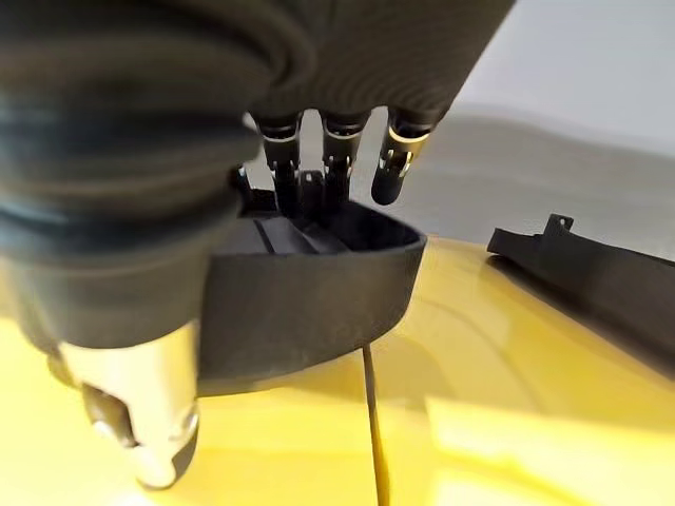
Of the two, the point at (x=567, y=466) and the point at (x=255, y=150), which is closest to the camera?
=> the point at (x=255, y=150)
Depth reading at the point at (x=280, y=100)? Measure in cm.
=> 8.8 cm
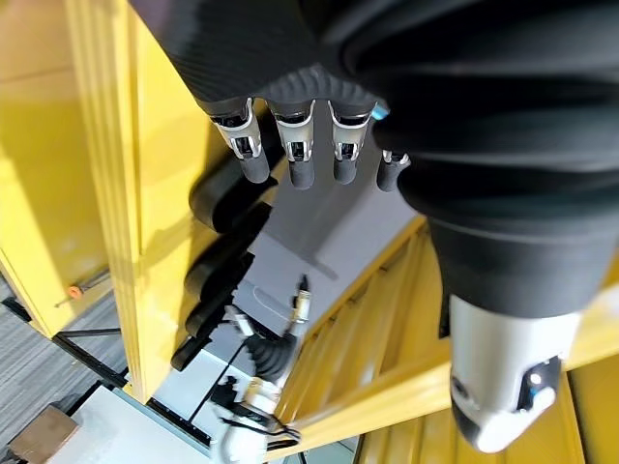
Of the two, the point at (x=51, y=206) and the point at (x=191, y=56), which is closest to the camera?
=> the point at (x=191, y=56)
Depth reading at the point at (x=59, y=304)? Measure in cm.
=> 83.8 cm
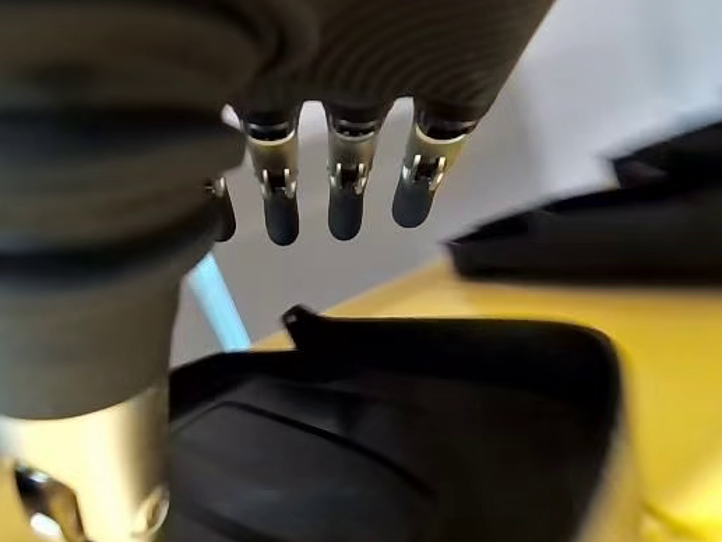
Of the two, the point at (x=536, y=531) and the point at (x=275, y=78), which is closest to the camera?
=> the point at (x=275, y=78)
Depth reading at the point at (x=281, y=88)? Measure in cm.
=> 8.5 cm
